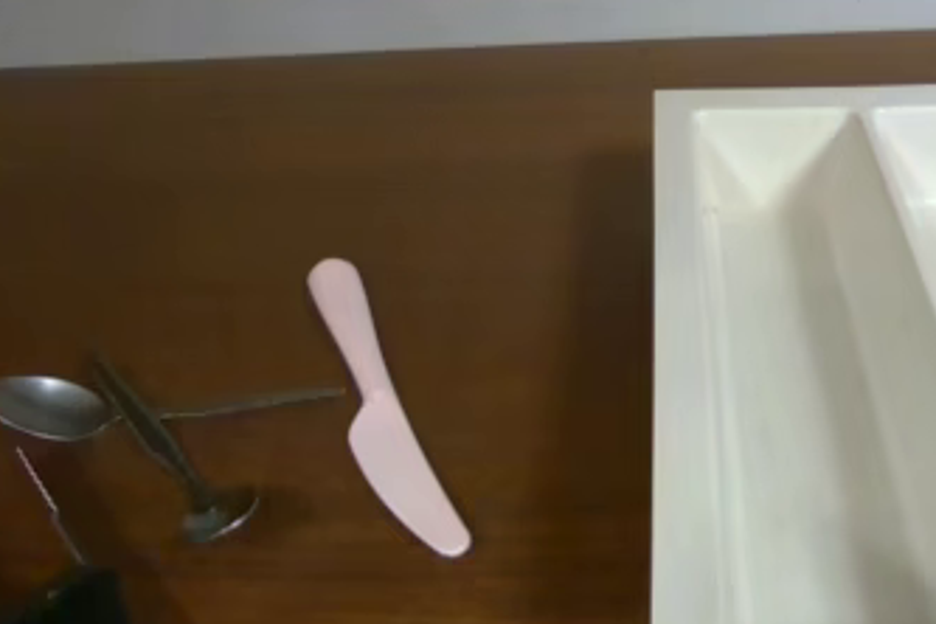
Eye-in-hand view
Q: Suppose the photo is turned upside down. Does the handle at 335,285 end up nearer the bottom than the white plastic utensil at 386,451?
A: yes
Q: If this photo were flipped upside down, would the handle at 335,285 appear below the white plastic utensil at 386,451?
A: yes
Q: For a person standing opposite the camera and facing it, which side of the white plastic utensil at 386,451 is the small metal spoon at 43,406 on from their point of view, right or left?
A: right
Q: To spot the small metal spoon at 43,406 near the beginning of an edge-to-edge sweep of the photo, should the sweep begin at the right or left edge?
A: left
